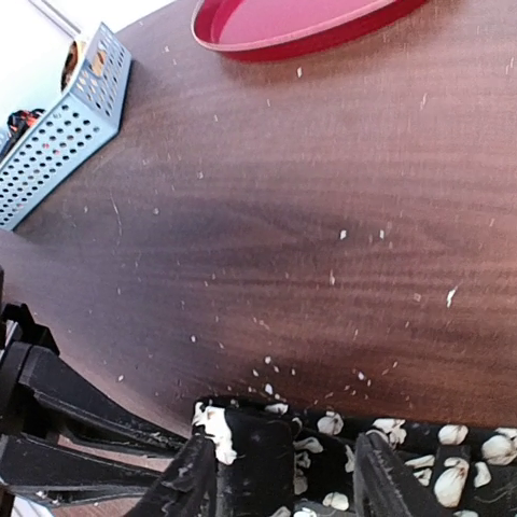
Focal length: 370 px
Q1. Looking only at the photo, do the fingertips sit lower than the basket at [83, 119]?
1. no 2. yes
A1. 2

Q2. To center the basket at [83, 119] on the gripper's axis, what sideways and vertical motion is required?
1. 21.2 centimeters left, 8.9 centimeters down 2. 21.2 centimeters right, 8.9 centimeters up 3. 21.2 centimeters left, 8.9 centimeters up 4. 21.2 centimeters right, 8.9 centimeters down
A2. 3

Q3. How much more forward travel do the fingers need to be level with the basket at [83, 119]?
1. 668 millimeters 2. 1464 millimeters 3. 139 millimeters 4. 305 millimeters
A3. 4

